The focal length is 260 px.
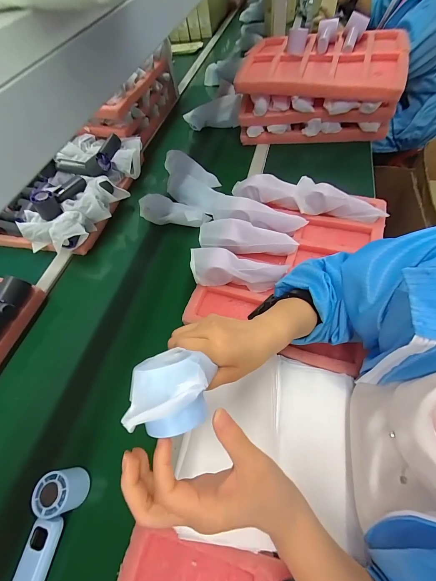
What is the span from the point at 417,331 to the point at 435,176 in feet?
4.68

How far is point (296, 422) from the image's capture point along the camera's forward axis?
1.272ft

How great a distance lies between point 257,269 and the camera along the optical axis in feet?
1.69

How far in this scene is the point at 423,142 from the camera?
118.3 centimetres

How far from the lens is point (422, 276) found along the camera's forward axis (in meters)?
0.25

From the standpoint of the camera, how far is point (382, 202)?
0.60 metres

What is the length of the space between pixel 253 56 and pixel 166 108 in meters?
0.43

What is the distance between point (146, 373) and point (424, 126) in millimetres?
1519

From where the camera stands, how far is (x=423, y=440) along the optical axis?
204 millimetres

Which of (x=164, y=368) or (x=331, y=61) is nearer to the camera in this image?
(x=164, y=368)

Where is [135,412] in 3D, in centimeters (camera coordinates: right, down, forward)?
(-6.3, 9.4, 20.3)

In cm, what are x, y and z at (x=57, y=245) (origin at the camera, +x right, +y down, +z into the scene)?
(-39.4, -11.1, 64.7)

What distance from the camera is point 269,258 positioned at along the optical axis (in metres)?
0.58

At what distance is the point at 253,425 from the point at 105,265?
60.0 centimetres

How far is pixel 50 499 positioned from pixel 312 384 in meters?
0.41

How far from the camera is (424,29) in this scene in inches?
35.09

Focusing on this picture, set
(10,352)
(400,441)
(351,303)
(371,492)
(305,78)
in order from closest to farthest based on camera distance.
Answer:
(400,441), (371,492), (351,303), (10,352), (305,78)

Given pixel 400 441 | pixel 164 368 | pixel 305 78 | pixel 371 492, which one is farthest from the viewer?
pixel 305 78

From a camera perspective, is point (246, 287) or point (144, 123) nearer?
point (246, 287)

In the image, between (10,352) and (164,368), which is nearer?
(164,368)

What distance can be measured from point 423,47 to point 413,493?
135.7 cm

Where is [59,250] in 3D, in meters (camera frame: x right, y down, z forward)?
(-0.395, -0.099, 0.659)

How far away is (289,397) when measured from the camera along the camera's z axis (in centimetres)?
40.7
